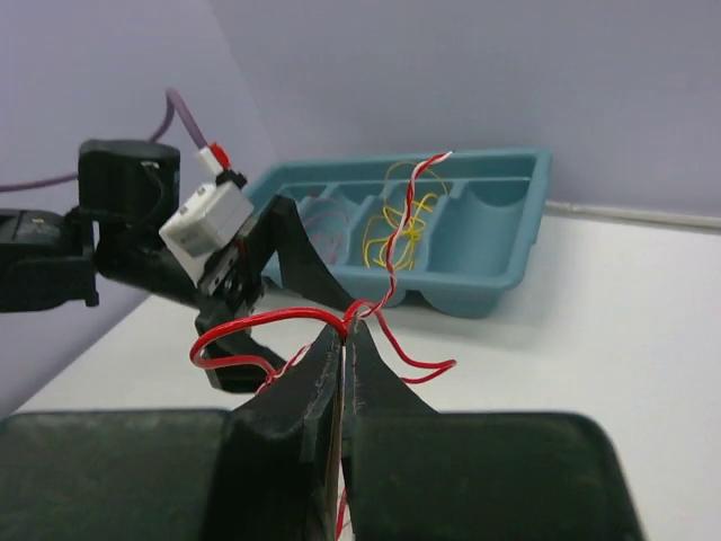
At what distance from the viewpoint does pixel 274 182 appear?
852 millimetres

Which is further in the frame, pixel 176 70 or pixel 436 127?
pixel 176 70

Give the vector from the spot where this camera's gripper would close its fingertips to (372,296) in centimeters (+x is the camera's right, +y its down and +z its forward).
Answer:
(1.8, 1.1, 43.5)

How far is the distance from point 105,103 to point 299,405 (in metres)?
0.801

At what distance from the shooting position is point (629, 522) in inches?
1.15

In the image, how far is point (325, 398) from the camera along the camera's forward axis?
8.4cm

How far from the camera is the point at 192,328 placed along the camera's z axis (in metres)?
0.703

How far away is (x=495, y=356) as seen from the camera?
508 millimetres

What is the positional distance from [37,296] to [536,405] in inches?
17.71

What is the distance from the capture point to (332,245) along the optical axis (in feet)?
2.441

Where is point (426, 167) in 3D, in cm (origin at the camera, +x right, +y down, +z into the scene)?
(10.2, -17.0, 71.1)

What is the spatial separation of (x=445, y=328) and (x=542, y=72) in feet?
1.173

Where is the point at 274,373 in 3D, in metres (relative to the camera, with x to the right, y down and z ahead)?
(-0.066, 0.074, 0.331)

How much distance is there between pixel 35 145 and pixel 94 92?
12.2cm

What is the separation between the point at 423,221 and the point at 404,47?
0.858ft

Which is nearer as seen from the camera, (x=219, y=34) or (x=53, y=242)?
(x=53, y=242)

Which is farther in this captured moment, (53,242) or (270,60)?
(270,60)

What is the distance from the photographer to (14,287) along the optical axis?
31.1 cm

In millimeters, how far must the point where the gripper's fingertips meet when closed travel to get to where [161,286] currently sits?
256

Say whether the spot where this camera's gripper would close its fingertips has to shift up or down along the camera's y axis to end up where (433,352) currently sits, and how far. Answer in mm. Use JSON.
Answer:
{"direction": "down", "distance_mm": 76}

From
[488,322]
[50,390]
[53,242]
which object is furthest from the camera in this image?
[50,390]

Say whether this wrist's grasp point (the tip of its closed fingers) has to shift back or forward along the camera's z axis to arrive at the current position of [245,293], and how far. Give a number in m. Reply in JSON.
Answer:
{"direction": "forward", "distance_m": 0.218}

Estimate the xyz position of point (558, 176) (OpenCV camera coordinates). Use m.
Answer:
(0.294, -0.146, 0.666)

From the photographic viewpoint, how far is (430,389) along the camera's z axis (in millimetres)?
500

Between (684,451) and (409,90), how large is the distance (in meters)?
0.588

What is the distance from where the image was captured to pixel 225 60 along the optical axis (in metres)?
0.861

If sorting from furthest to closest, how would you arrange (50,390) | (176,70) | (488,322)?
(176,70), (50,390), (488,322)
